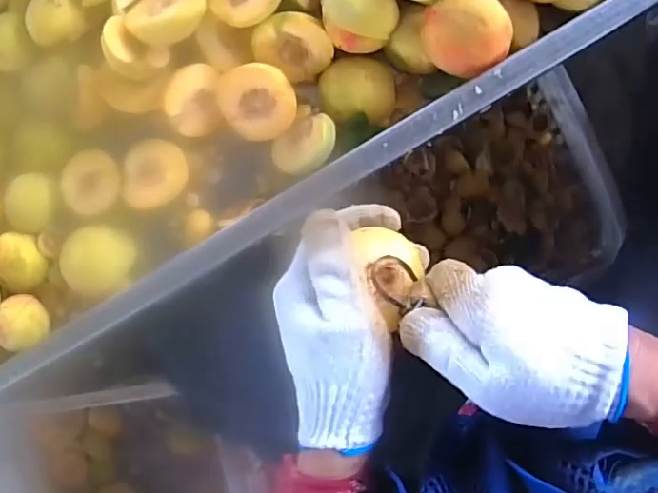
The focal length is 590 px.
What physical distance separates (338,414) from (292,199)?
178 millimetres

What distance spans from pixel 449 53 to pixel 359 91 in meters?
0.076

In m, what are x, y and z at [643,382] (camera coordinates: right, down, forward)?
(0.165, 0.067, 0.264)

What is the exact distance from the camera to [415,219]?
63.2 centimetres

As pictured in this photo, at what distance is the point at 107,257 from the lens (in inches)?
19.13

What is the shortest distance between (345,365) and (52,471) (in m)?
0.890

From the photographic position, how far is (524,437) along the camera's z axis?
331 mm

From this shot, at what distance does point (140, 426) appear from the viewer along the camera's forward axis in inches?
37.63

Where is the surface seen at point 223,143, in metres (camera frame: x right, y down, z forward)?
(-0.088, -0.088, 0.487)

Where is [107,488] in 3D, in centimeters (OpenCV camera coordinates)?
(-38.6, 44.3, 94.0)

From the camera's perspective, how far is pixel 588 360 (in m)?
0.267

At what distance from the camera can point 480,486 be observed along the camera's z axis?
0.310 metres

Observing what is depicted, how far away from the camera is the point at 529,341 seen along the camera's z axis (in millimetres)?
277

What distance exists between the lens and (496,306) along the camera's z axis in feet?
0.954

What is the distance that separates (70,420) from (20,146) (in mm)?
630

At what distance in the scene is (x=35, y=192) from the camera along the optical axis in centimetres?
49.8
